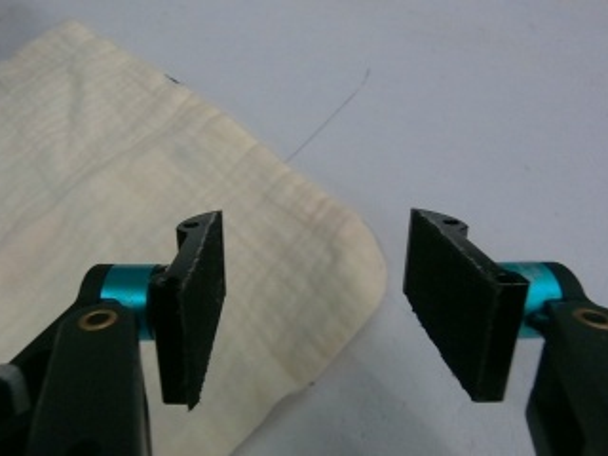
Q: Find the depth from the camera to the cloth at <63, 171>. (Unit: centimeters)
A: 20.6 centimetres
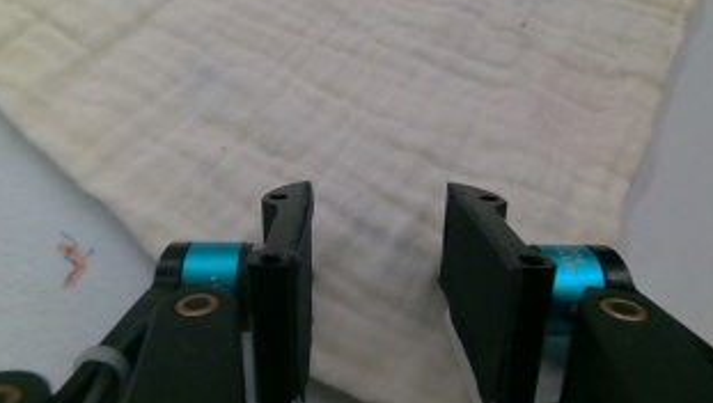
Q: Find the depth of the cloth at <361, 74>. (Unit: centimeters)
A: 14.3 centimetres
